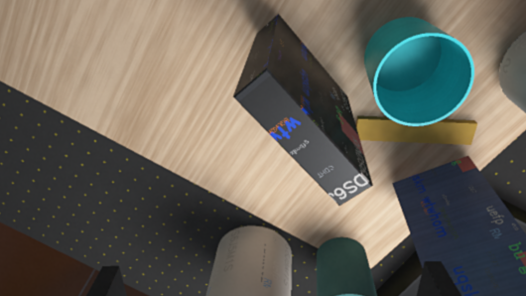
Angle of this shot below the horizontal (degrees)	60
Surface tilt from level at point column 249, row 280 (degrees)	90
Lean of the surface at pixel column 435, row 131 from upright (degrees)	90
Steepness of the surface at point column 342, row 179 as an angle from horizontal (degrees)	0
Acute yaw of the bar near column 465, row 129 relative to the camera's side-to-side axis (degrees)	0
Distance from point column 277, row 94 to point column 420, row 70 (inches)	6
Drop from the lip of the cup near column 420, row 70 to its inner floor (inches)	2
